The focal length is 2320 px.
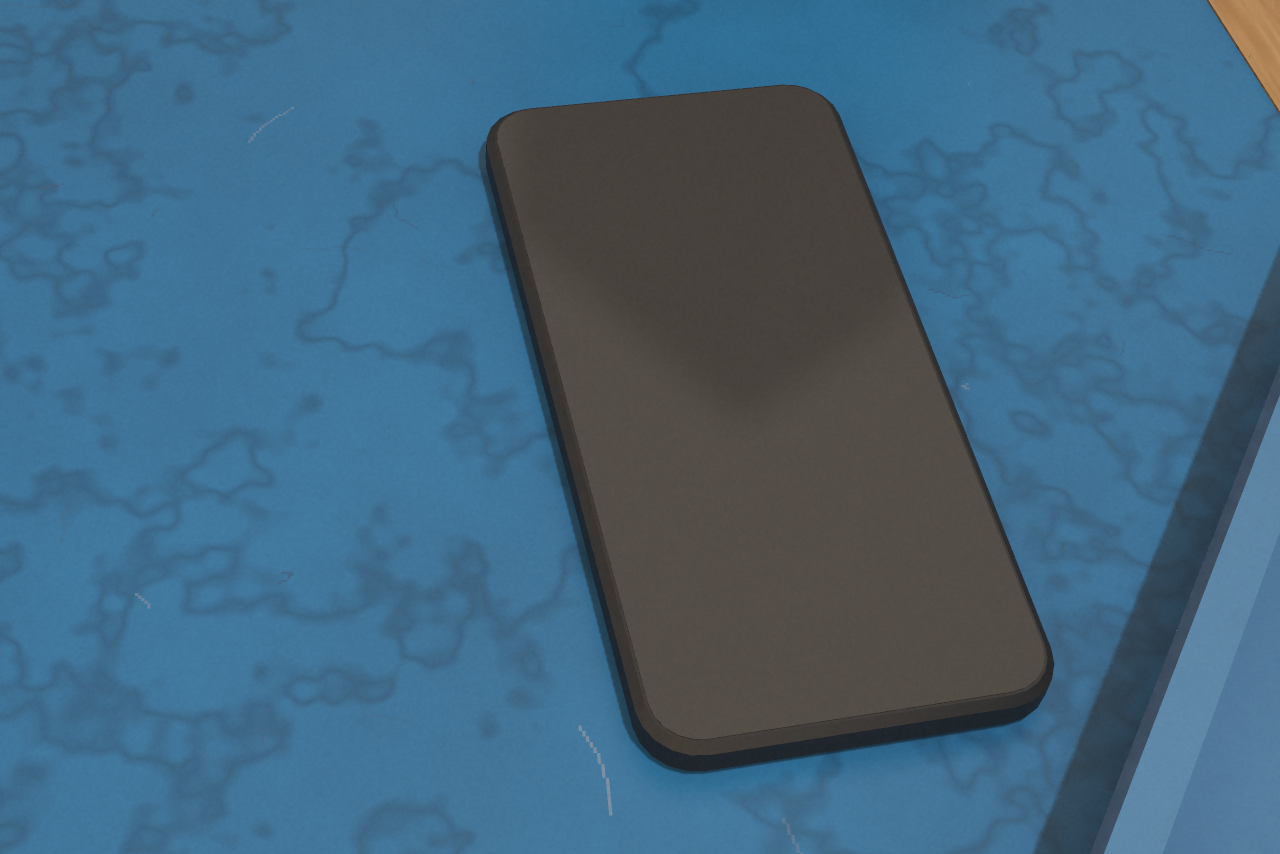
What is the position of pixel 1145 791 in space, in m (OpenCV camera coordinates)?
(0.074, 0.053, 0.339)

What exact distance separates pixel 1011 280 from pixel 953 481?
0.196 ft

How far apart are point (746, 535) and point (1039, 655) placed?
0.05 metres

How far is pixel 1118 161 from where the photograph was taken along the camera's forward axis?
473 mm

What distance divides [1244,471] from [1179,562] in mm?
21

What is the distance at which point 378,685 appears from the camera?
380mm

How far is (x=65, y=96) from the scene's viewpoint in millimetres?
458

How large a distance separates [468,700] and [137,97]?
154 millimetres

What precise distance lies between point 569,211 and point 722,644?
10.0 cm

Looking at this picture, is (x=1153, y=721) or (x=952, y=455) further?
(x=952, y=455)

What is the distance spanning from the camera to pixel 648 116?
0.46 m

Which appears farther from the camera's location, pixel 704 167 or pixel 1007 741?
pixel 704 167

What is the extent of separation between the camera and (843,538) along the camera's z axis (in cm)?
39.7

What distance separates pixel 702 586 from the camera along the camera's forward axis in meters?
0.39

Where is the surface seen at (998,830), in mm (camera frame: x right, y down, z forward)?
(58, 65, 374)

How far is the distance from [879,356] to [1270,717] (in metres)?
0.09

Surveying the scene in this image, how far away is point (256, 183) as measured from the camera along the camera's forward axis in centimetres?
44.8

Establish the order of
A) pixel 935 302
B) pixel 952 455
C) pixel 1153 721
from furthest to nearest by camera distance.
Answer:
pixel 935 302
pixel 952 455
pixel 1153 721

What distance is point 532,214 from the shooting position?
43.8 cm

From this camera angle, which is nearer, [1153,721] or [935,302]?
[1153,721]

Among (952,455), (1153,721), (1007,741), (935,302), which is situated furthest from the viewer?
(935,302)

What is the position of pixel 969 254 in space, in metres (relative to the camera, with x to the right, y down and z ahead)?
(0.064, -0.034, 0.453)

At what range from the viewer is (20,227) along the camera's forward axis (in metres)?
0.43
